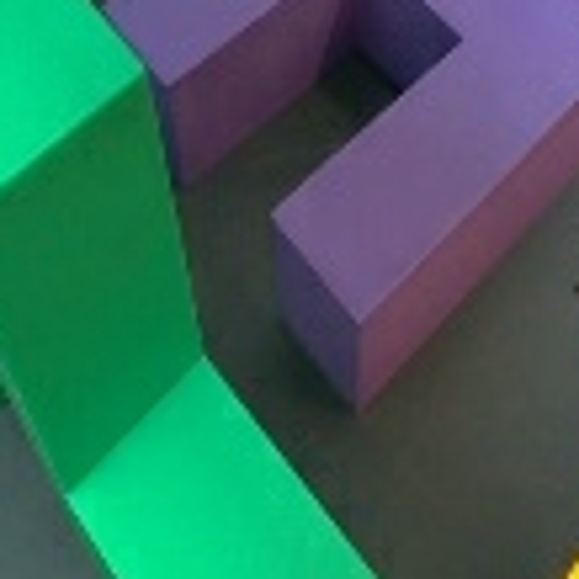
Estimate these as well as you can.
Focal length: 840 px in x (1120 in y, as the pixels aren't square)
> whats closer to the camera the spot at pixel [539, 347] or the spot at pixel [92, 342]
The spot at pixel [92, 342].
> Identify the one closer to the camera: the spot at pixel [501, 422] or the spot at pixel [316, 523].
The spot at pixel [316, 523].
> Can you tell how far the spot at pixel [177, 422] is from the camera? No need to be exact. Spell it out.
Fifteen centimetres.
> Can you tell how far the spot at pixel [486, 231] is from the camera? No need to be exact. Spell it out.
Twenty centimetres.
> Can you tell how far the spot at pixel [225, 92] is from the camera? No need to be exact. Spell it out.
Twenty-two centimetres.
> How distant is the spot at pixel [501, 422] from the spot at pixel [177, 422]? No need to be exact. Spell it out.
Eight centimetres.
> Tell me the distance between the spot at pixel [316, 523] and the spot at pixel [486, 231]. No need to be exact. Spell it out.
Eight centimetres.
